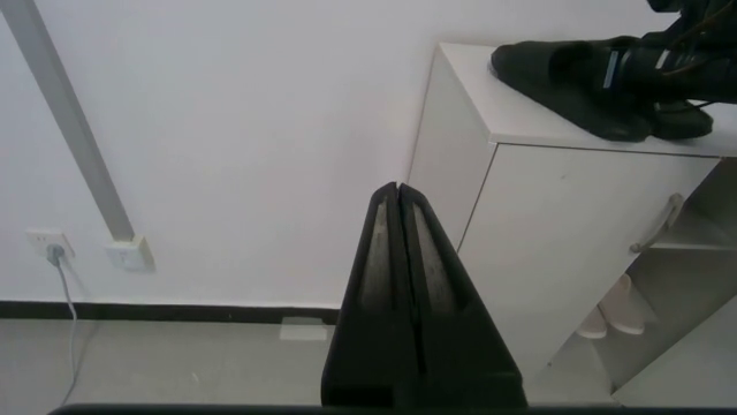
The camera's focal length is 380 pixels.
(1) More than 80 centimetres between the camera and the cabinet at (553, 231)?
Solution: no
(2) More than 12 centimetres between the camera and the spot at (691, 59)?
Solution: yes
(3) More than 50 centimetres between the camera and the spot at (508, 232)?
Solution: no
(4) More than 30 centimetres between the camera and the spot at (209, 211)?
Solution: yes
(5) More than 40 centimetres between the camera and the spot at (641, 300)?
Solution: yes
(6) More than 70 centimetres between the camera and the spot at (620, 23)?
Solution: no
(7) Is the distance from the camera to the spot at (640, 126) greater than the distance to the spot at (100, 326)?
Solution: no
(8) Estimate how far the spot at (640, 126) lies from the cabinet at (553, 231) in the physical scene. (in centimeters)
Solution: 12.6 centimetres
